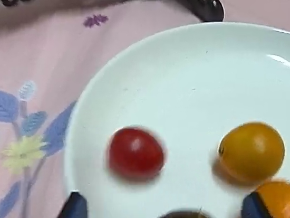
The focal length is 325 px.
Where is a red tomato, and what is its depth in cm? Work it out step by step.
Pixel: (134, 152)
Edge pixels: (107, 155), (164, 155)
Size in the image = 164 - 107 = 57 px
Physical size ~ 3.1 cm
Depth = focal length * physical size / size in the image = 325 * 3.1 / 57 = 17.7 cm
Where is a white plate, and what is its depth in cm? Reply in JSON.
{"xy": [215, 63], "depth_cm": 26.1}
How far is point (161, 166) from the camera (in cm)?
18.0
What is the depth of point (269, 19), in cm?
35.2
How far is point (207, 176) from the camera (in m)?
0.20
